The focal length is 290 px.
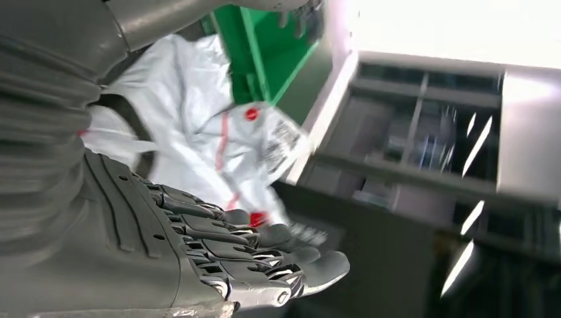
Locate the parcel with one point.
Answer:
[198,126]

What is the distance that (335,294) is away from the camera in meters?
0.30
